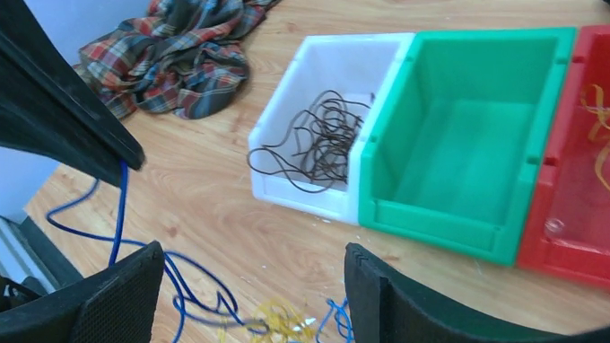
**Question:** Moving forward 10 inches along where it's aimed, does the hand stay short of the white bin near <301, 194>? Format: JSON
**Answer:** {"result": false}

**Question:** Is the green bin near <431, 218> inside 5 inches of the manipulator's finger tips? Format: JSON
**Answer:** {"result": false}

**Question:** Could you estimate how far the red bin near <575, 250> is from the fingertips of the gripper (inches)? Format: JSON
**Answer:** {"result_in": 8.9}

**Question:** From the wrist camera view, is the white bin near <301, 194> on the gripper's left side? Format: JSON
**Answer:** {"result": false}

